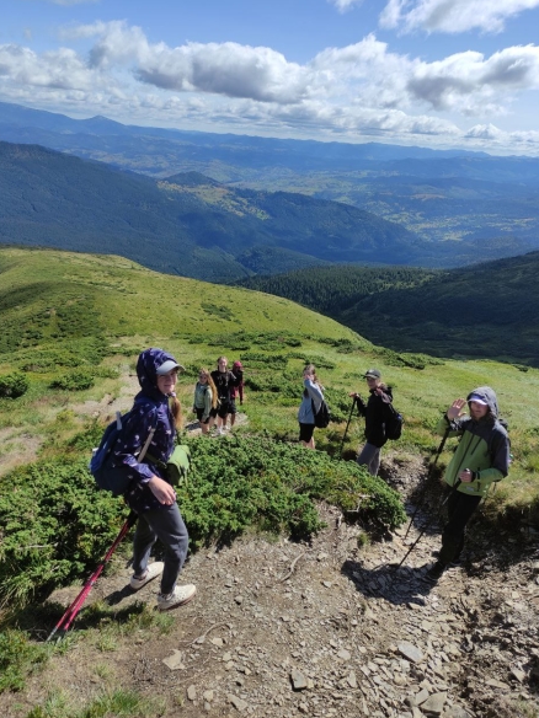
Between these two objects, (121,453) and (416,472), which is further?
(416,472)

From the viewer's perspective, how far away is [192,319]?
76.1 meters

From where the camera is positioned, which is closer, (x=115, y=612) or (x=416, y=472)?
(x=115, y=612)

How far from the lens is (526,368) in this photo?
44676 mm

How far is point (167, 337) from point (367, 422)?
3902 cm

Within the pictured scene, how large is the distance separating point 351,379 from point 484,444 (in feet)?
67.8

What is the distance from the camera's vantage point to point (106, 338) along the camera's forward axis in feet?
158

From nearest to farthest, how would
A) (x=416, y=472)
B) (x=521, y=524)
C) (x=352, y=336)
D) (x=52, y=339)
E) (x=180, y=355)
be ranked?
1. (x=521, y=524)
2. (x=416, y=472)
3. (x=180, y=355)
4. (x=52, y=339)
5. (x=352, y=336)

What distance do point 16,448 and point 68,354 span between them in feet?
65.6

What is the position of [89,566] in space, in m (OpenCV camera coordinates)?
(-2.98, 3.43, 7.02)

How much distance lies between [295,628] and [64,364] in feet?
89.9

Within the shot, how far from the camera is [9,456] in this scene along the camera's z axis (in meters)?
14.1

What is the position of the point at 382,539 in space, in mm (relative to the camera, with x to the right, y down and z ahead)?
(2312, 3707, 8713)

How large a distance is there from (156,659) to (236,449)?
553 cm

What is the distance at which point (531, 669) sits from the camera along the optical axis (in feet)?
17.6

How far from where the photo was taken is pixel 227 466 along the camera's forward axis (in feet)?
32.5

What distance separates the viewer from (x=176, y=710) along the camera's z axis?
487 cm

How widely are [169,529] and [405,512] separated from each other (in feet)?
20.4

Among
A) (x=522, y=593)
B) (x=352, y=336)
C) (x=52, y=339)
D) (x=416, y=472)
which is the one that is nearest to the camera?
(x=522, y=593)

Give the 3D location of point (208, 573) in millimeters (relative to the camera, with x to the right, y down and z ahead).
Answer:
(-1014, 3577, 7070)

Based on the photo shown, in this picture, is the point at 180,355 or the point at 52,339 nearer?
the point at 180,355

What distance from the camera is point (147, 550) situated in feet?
21.5

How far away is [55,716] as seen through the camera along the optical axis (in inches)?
173
